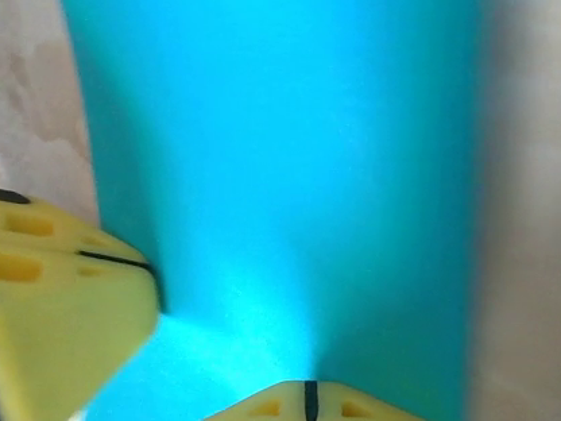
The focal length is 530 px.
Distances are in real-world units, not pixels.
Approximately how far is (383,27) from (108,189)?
0.08 m

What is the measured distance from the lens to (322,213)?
8.2cm

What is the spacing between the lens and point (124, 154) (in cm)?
11.8

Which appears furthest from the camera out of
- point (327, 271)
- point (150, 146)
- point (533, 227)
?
point (150, 146)

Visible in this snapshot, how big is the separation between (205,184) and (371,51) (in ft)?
0.14

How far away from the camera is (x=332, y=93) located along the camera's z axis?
74mm

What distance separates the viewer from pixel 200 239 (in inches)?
4.21

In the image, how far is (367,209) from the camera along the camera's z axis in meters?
0.08

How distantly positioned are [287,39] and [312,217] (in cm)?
2.7

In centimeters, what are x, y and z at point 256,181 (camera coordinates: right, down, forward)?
(-0.4, -0.5, 9.1)

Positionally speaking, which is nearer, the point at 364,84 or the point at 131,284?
the point at 364,84

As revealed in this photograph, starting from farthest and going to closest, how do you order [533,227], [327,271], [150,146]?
1. [150,146]
2. [327,271]
3. [533,227]

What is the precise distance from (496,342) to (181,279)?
0.07 metres

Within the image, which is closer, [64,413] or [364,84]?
[364,84]

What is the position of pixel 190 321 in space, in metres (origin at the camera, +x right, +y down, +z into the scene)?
(-0.020, 0.025, 0.118)

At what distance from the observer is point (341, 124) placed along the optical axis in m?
0.07

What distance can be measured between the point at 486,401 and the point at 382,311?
0.02 m

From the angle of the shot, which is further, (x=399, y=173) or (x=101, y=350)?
(x=101, y=350)

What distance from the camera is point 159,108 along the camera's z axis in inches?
4.09

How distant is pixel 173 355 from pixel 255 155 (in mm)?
63

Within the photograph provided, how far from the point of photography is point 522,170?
0.193 feet

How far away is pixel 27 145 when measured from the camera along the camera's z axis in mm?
152

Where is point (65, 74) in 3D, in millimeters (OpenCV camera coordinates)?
(-50, -32, 126)
